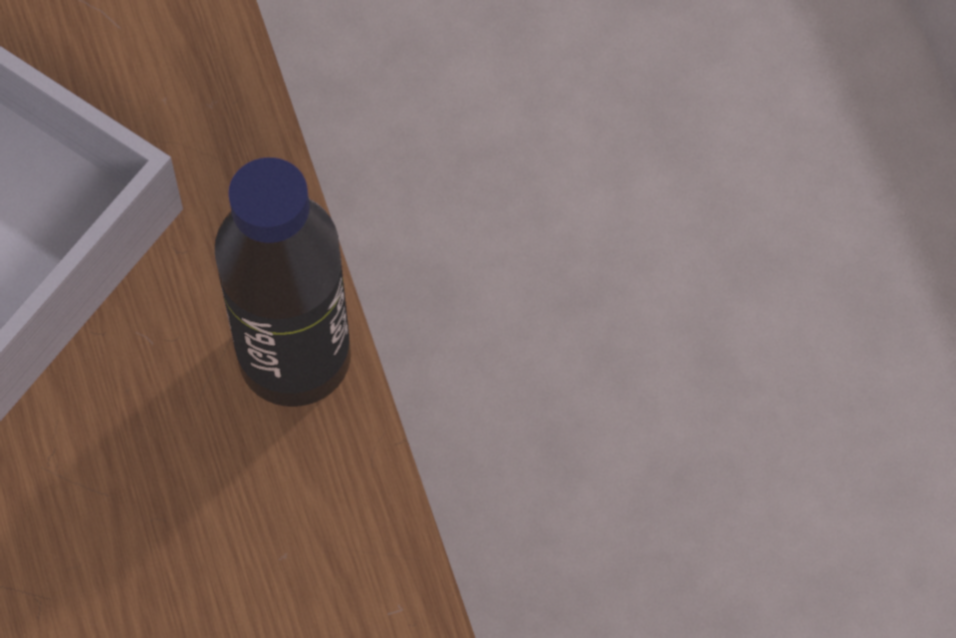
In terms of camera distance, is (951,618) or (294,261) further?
(951,618)

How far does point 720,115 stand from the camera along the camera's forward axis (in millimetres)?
2089

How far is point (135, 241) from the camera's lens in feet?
3.387

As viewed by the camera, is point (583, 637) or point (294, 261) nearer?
point (294, 261)

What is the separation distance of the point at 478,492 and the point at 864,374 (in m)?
0.343

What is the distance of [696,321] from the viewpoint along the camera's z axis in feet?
6.572

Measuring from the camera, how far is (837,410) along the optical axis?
196.9 cm

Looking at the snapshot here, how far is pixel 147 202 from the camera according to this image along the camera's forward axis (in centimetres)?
102.0

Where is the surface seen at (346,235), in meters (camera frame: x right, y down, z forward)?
(-0.114, -0.072, 2.036)

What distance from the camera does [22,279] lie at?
1039 mm

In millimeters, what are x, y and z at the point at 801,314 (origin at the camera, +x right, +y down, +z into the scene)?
(276, -4, 2006)

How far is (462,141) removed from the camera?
2076mm

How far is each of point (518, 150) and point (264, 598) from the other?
1131 mm

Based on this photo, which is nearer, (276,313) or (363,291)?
(276,313)

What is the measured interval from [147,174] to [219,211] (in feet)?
0.181

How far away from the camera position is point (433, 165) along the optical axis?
81.33 inches

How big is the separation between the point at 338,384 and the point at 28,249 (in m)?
0.154
